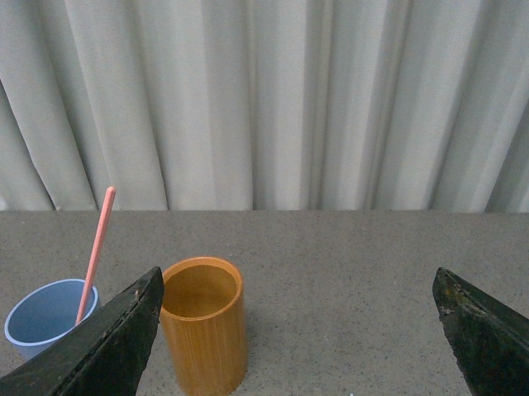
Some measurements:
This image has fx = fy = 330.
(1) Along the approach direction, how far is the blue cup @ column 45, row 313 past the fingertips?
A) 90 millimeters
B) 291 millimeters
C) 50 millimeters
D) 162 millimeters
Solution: D
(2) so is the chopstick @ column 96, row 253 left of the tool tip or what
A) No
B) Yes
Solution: B
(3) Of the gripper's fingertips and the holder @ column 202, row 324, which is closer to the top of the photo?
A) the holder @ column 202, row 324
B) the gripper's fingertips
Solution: B
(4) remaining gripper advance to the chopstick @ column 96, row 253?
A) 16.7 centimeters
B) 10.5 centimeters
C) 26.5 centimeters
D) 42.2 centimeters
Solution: A
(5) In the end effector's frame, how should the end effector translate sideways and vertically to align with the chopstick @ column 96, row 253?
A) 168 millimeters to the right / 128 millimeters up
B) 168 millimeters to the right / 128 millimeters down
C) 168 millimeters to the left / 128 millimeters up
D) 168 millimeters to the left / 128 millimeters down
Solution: D
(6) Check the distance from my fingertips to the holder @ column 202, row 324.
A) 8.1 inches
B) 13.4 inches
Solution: A
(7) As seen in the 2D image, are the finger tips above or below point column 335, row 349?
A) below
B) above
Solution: B
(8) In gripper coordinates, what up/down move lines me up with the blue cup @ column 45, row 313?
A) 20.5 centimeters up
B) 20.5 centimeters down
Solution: B
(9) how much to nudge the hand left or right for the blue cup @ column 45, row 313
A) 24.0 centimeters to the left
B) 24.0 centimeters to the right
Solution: A
